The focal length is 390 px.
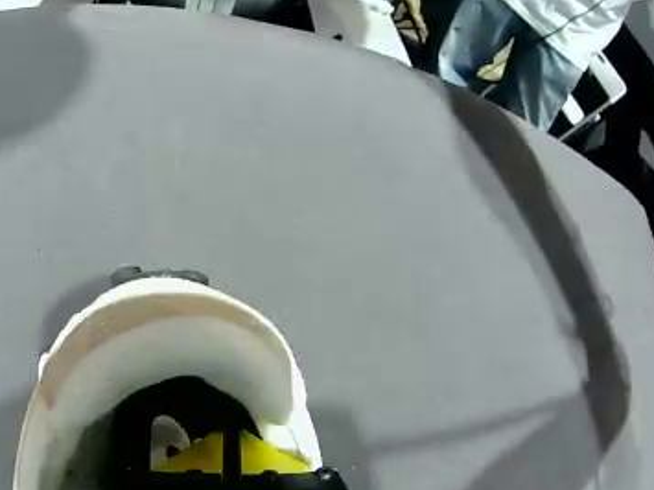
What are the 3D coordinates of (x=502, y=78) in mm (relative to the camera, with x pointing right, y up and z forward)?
(510, 473, 953)

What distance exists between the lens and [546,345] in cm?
27.7

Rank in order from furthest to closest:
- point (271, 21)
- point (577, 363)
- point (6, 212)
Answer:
point (271, 21) > point (577, 363) > point (6, 212)

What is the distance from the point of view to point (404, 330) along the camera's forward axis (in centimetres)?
21.8

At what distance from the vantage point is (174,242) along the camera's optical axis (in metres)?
0.18

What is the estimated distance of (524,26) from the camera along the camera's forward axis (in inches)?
30.77

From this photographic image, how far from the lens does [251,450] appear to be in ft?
0.30

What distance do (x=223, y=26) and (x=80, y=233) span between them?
7.51 inches

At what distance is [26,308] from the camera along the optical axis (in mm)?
135

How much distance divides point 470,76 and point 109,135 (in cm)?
103.5

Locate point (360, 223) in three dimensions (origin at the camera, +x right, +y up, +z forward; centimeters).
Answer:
(2.0, 1.3, 23.1)

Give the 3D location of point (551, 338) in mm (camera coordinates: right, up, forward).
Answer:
(194, -70, 284)

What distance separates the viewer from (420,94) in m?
0.32

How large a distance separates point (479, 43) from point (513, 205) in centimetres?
77.5

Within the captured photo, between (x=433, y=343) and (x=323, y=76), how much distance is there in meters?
0.20

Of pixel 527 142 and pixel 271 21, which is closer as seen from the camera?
pixel 527 142

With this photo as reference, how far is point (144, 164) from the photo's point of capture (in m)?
0.19

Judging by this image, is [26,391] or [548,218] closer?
[26,391]

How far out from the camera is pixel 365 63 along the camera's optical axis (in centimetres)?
30.2

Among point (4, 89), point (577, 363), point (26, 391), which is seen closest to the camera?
point (26, 391)

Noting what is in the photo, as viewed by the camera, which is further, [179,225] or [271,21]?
[271,21]

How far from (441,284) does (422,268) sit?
1.7cm

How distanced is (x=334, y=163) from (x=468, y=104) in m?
0.20
